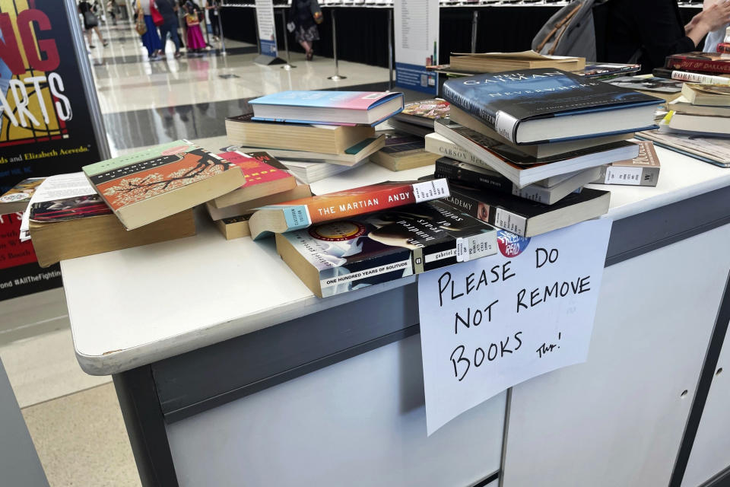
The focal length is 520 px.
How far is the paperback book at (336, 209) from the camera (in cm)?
61.5
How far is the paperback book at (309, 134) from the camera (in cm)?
94.0
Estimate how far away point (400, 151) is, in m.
1.001
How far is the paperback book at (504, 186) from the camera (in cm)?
74.2
